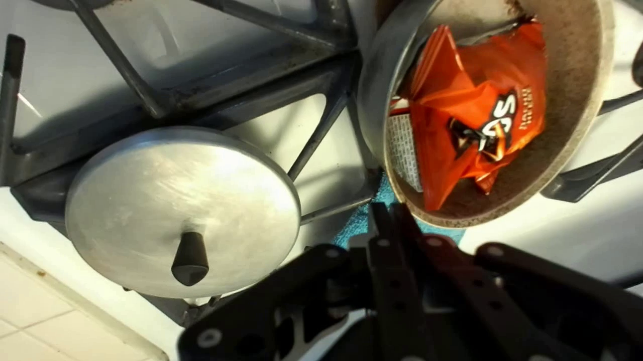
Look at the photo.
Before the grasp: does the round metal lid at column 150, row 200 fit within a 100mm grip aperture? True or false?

False

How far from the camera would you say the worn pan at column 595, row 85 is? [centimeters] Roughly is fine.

24cm

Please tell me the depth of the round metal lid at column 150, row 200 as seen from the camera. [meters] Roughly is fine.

0.23m

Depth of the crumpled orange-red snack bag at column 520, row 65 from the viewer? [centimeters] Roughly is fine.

21cm

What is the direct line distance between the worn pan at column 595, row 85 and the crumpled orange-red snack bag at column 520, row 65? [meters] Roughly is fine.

0.07m

